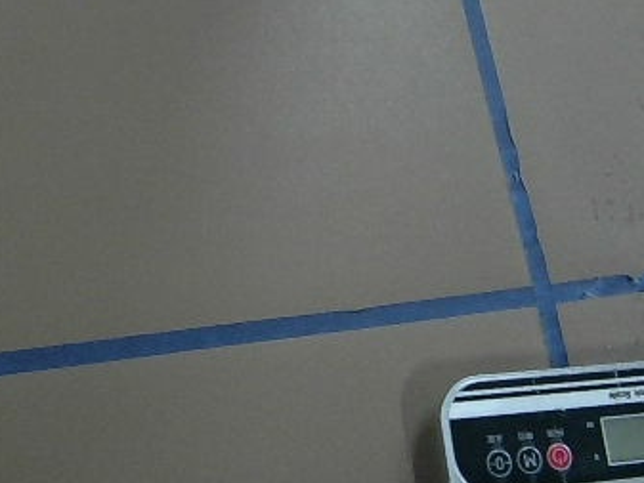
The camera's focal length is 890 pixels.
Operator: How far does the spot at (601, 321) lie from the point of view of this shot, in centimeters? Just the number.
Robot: 45.3
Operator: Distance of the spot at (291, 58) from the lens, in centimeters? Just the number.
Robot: 44.5
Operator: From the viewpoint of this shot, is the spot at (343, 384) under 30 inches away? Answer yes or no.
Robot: Yes.
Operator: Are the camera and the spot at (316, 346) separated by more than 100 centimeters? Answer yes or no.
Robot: No.
